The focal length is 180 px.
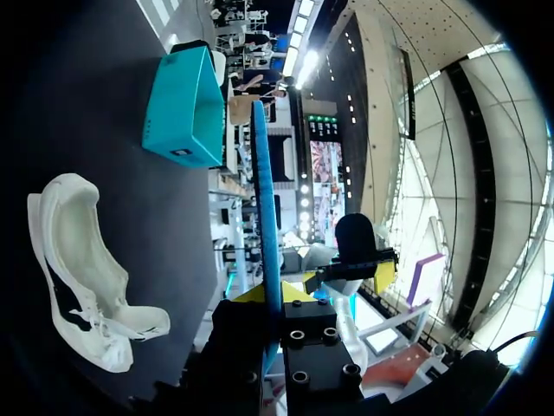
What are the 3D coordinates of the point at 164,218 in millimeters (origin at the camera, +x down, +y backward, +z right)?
(19, -461, -322)

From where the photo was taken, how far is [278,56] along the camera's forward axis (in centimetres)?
477.3

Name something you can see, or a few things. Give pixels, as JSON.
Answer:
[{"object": "insole", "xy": [267, 225]}]

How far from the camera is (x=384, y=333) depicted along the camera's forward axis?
2278mm

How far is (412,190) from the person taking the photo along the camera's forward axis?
4.345 meters

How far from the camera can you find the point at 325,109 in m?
6.217

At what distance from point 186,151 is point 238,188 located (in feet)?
12.660

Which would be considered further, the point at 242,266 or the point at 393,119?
the point at 393,119

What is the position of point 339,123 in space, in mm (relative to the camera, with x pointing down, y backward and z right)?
(-3541, -6375, 2564)

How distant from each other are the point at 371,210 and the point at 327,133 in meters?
3.323

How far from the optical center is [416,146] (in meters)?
4.007

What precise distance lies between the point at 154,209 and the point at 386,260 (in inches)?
20.53

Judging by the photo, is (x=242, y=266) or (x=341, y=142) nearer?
(x=242, y=266)

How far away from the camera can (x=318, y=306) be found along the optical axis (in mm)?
67

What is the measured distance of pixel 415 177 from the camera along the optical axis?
423.4 cm

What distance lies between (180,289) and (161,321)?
444mm

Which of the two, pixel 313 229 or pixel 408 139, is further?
pixel 313 229

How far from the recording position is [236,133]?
2.840m
